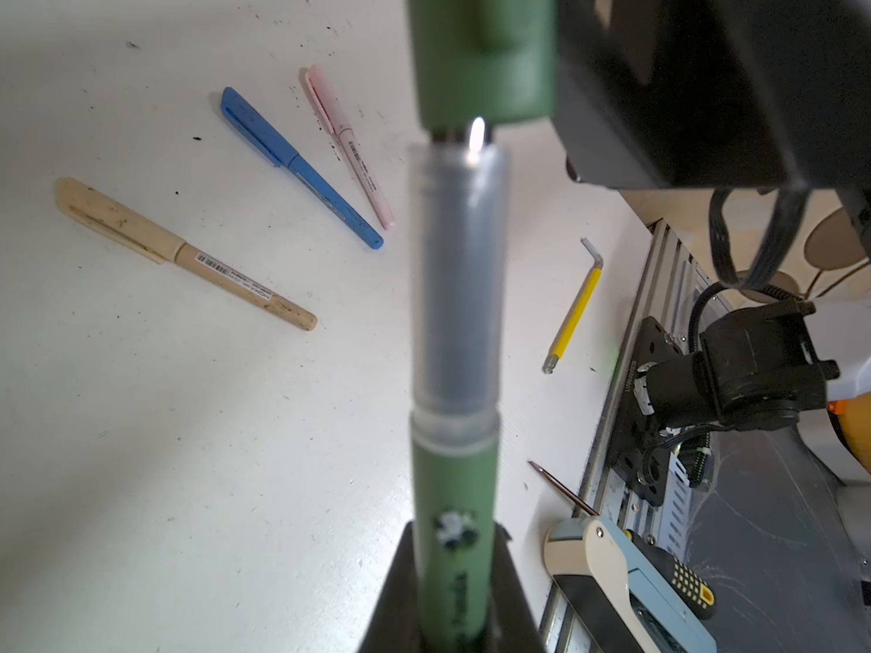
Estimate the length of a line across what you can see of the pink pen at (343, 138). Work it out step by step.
Real size ≈ 13.8 cm
Opposite edges: (308, 68), (389, 230)
Size in pixels = √((389 - 308)² + (230 - 68)²) = 181 px
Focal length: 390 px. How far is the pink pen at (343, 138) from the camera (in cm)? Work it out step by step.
Distance from the camera = focal length · real size / size in pixels = 390 · 13.8 / 181 = 29.7 cm
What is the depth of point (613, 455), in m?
0.351
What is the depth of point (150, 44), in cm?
25.3
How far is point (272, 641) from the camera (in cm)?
18.7
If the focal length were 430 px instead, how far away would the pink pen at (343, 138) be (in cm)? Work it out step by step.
Distance from the camera = focal length · real size / size in pixels = 430 · 13.8 / 181 = 32.8 cm
